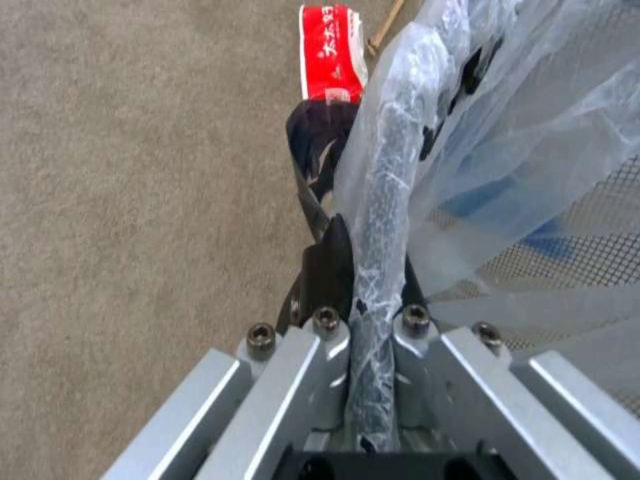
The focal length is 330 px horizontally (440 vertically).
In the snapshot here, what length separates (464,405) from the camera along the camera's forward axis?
0.252 feet

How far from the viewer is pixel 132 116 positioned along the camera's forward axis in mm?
440

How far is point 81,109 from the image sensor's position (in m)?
0.431

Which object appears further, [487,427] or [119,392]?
[119,392]

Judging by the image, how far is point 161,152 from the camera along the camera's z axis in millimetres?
432

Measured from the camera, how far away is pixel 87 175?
0.407m

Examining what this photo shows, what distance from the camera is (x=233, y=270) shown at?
404mm

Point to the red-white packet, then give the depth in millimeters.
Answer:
(332, 53), 487 millimeters

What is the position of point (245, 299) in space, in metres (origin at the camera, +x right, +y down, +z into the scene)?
(-0.092, 0.052, 0.397)

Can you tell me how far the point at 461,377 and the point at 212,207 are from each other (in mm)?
391

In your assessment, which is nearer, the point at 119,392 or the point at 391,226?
the point at 391,226

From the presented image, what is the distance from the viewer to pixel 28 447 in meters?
0.324

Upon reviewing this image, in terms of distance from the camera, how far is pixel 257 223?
42.7cm

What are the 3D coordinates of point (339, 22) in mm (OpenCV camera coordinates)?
(27, -249, 490)

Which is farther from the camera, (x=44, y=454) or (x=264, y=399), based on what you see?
(x=44, y=454)

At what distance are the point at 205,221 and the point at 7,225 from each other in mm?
222

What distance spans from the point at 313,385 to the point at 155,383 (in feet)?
1.109

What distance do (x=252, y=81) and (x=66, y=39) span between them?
0.263 metres
